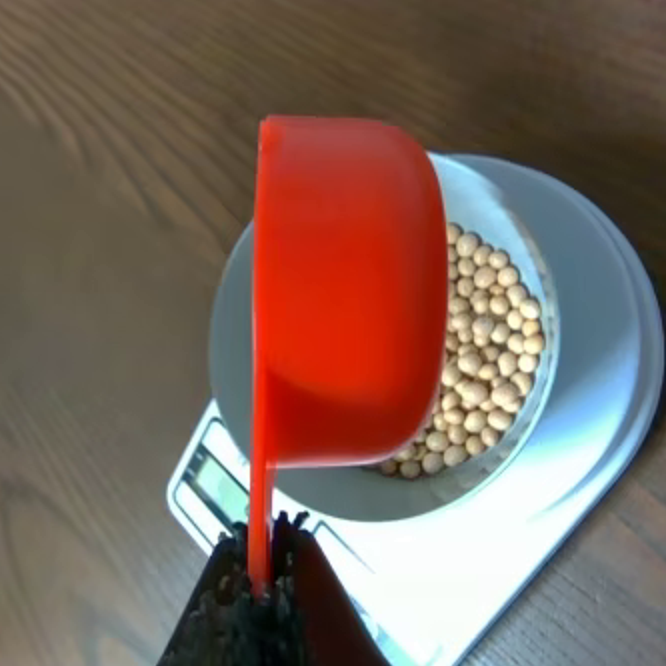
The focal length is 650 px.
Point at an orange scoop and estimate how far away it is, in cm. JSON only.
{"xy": [349, 211], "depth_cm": 9.5}
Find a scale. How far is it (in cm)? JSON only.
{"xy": [435, 569], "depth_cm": 24.6}
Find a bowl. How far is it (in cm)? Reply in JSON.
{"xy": [355, 495], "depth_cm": 22.1}
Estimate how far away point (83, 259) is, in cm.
41.4
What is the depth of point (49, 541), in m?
0.410
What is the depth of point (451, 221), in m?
0.230
